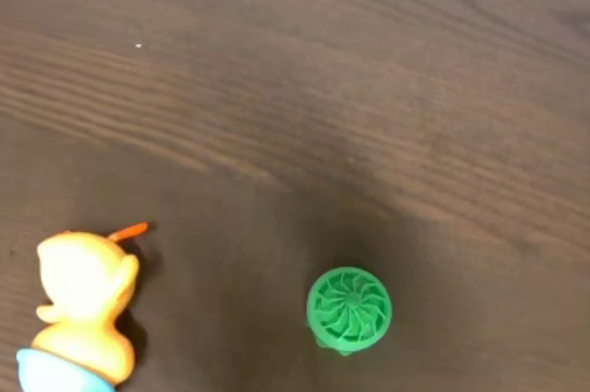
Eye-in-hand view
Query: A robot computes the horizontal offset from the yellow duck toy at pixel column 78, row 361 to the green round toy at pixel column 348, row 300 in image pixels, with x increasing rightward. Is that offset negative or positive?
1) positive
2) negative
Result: 1) positive
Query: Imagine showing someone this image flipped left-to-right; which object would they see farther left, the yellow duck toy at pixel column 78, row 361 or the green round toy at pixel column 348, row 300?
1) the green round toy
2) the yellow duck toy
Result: 1) the green round toy
